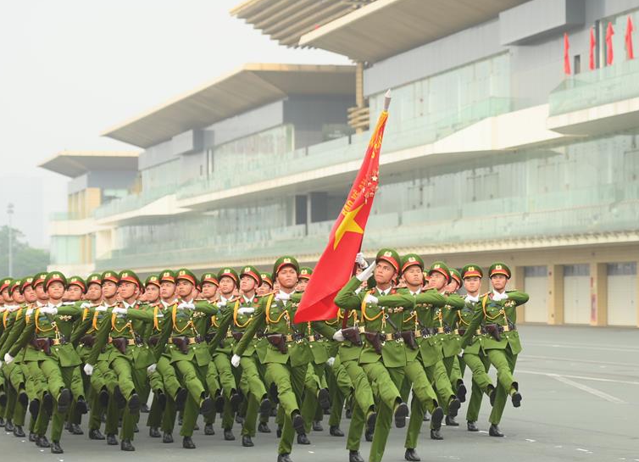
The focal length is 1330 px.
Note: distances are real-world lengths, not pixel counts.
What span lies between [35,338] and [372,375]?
466cm

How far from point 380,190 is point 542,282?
1524cm

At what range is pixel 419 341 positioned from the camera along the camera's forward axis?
1229cm

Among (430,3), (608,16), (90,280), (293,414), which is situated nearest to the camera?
(293,414)

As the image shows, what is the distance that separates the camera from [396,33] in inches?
2420

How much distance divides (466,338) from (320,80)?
60.5 m

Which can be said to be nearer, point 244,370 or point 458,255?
point 244,370

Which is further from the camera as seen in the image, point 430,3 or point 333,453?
point 430,3

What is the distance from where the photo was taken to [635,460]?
12549 millimetres

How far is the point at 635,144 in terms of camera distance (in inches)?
1858

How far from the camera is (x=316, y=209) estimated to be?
73.6 meters

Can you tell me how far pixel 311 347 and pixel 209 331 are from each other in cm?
156

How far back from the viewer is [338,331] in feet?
39.7

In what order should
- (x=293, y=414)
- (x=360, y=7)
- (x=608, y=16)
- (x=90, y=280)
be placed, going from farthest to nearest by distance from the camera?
1. (x=360, y=7)
2. (x=608, y=16)
3. (x=90, y=280)
4. (x=293, y=414)

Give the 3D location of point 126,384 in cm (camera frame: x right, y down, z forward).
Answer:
(-203, 161, 1399)

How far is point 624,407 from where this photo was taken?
18.2m

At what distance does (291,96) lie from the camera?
76497 millimetres

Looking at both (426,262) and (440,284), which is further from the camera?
(426,262)

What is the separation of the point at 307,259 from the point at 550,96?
23.6 m

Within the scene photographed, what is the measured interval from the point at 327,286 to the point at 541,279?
4207 cm

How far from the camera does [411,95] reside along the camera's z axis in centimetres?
6359

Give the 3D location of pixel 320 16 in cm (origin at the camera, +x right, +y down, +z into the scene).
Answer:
(7, -1153, 7134)

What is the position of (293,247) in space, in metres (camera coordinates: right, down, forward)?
(-1.34, 0.88, 68.60)
